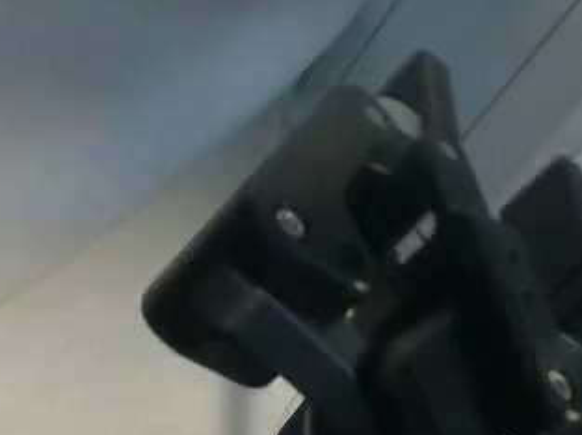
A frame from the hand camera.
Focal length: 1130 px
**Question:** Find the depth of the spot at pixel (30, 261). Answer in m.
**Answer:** 0.571 m

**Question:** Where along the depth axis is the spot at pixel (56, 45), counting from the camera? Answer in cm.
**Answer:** 49.0 cm

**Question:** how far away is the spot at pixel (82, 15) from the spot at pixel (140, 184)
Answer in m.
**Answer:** 0.104 m

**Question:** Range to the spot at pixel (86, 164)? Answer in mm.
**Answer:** 546 mm

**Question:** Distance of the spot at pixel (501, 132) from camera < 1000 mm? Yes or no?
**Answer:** yes

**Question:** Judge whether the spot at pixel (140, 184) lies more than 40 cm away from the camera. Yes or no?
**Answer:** yes

